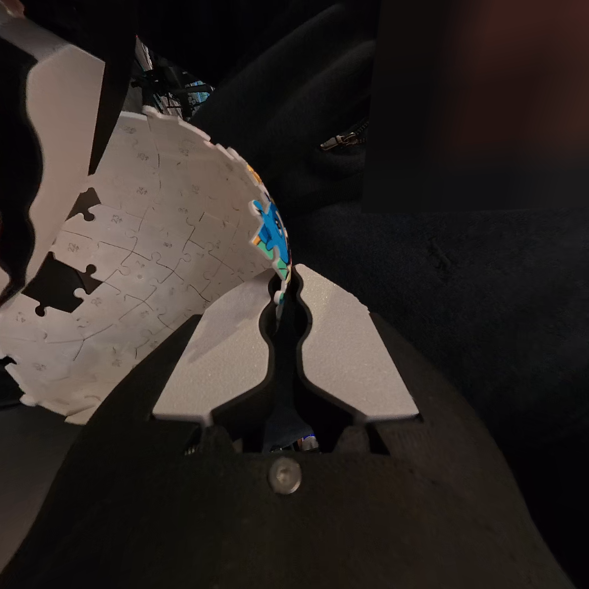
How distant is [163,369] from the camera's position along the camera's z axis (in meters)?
0.073

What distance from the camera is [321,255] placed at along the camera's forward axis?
0.210 metres

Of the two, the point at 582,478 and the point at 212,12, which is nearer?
the point at 582,478

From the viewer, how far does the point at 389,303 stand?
192mm

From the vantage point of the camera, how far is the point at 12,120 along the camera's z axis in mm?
72

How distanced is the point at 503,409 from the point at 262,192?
205 mm

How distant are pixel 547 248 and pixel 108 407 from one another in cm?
23.7

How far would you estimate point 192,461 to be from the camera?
0.051 metres

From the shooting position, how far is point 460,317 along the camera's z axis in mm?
183

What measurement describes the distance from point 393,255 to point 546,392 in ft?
0.411

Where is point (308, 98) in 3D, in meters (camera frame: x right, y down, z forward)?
(0.011, -0.156, 0.208)

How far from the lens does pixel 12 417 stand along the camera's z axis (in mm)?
110

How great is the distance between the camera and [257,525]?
44 mm

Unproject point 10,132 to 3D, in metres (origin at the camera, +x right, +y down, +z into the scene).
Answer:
(-0.084, -0.048, 0.075)

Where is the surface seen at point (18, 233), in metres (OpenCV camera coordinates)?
(-0.096, -0.022, 0.089)

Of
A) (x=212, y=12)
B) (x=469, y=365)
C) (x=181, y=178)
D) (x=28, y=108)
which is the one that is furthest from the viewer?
(x=212, y=12)

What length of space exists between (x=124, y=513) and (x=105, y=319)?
0.136m

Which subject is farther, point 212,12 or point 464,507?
point 212,12

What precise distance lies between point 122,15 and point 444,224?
0.193 meters

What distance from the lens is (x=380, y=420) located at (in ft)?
0.207

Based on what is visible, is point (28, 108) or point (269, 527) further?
point (28, 108)

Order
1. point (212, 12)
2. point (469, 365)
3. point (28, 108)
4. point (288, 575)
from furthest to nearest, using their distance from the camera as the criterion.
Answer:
point (212, 12), point (469, 365), point (28, 108), point (288, 575)

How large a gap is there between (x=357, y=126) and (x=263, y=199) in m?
0.155
